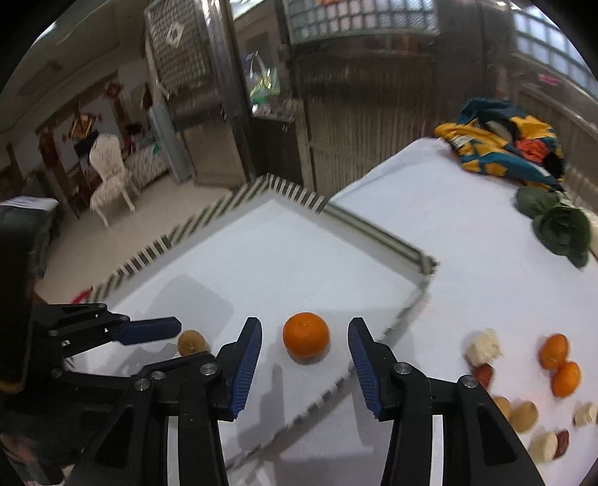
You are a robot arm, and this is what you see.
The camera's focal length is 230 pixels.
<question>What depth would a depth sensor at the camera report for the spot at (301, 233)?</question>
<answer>24.7 cm</answer>
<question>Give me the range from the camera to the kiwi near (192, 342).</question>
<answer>15.0 cm</answer>
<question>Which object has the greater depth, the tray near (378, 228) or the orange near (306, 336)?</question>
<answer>the tray</answer>
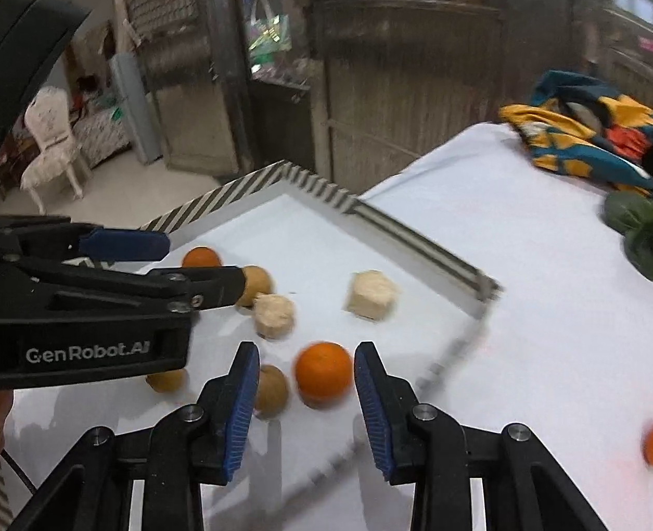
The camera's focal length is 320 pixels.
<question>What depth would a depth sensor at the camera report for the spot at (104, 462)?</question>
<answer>5.0 cm</answer>
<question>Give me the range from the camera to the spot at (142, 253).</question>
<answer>16.3 cm</answer>
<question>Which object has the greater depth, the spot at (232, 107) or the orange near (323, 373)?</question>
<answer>the spot at (232, 107)</answer>
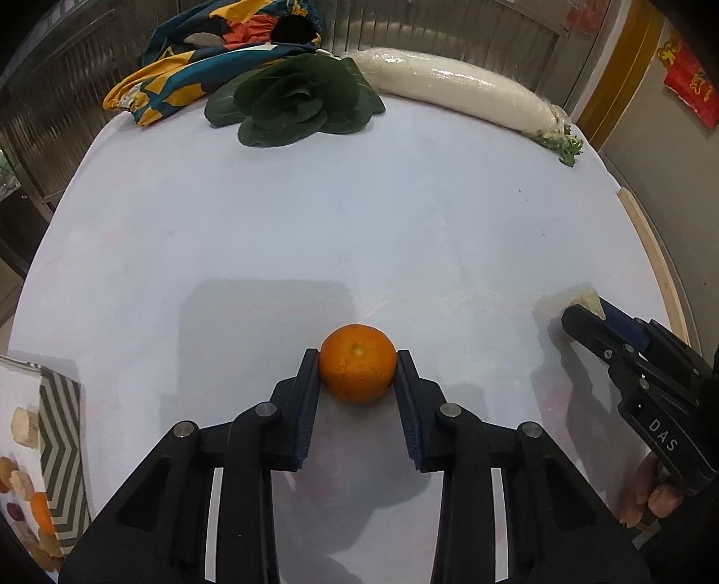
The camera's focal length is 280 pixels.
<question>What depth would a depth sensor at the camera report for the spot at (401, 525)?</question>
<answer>9.6 cm</answer>
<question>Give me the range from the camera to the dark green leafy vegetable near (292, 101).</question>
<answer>20.7 cm</answer>
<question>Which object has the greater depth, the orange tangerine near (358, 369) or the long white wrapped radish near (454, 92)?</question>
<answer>the long white wrapped radish</answer>
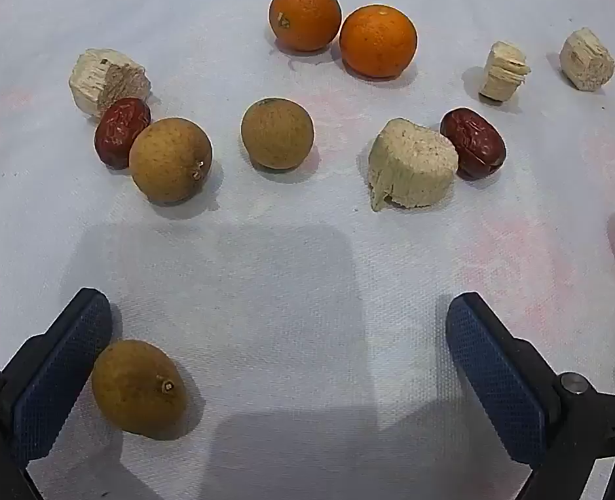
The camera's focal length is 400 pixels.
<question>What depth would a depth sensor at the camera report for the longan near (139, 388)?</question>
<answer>8.7 cm</answer>
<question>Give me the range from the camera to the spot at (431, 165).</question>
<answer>12.2 cm</answer>
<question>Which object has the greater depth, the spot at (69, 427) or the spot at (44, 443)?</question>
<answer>the spot at (69, 427)</answer>
